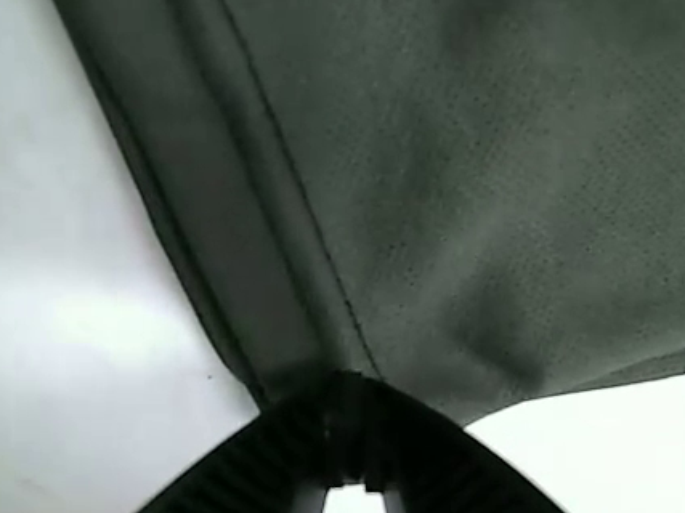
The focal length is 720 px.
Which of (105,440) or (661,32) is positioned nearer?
(661,32)

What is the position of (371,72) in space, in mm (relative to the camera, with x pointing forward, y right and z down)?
(110, 4, -27)

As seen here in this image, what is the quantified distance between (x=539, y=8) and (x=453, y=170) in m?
0.03

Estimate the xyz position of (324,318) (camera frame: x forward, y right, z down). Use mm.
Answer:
(130, -3, 11)

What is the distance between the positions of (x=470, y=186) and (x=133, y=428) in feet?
0.28

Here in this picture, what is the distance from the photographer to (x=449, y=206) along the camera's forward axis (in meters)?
0.12

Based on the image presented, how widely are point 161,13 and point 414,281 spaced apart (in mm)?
57

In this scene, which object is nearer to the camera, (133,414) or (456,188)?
(456,188)

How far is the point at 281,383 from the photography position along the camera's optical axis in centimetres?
13.8

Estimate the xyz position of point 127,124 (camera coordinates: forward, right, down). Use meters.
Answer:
(0.115, -0.033, -0.020)

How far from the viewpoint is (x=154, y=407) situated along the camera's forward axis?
149mm

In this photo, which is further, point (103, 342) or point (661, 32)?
point (103, 342)

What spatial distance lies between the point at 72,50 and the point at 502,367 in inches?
3.51

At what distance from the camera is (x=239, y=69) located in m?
0.11

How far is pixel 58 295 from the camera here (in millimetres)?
133

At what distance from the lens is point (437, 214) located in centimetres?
11.9

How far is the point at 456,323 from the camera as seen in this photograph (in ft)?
0.43

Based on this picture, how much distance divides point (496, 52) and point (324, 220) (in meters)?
0.04

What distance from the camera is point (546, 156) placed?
0.11 metres

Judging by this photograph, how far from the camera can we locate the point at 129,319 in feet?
0.45
